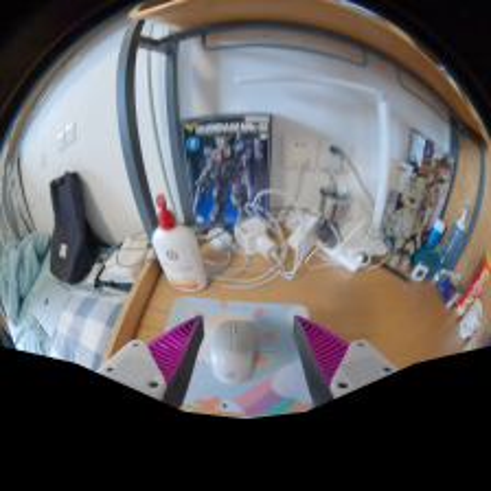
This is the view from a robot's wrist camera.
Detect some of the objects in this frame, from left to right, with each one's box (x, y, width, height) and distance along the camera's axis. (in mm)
- white pump bottle: [151, 195, 55, 97]; 293 mm
- blue mouse pad: [167, 296, 146, 120]; 229 mm
- Gundam model box: [182, 114, 90, 116]; 377 mm
- white power adapter: [206, 228, 26, 22]; 470 mm
- white computer mouse: [210, 320, 46, 64]; 252 mm
- white power adapter: [235, 217, 32, 37]; 424 mm
- white desk lamp: [235, 75, 155, 181]; 433 mm
- white power adapter: [287, 215, 33, 46]; 382 mm
- white power strip: [322, 246, 42, 26]; 375 mm

